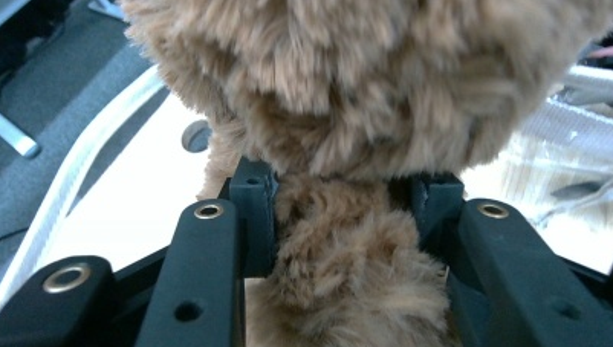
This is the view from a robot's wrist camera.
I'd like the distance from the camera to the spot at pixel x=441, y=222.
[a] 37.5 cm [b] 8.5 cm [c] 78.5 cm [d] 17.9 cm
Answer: [b] 8.5 cm
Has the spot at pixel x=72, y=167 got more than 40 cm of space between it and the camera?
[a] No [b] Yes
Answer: [a] No
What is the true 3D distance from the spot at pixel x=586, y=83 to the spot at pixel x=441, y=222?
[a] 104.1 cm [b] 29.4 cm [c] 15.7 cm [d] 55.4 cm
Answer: [b] 29.4 cm
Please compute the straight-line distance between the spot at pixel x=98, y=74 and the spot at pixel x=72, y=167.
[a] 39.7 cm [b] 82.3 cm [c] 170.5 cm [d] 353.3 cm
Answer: [c] 170.5 cm
